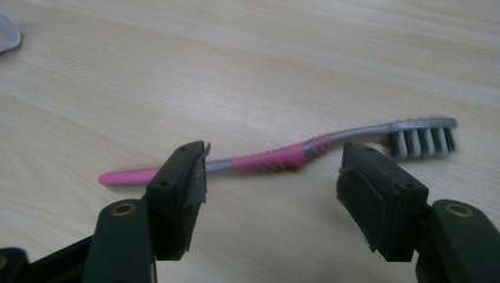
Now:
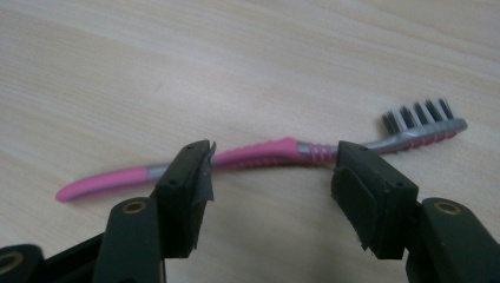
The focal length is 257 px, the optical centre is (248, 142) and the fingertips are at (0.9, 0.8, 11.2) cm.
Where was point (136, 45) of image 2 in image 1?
[167, 31]
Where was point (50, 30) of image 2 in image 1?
[102, 23]
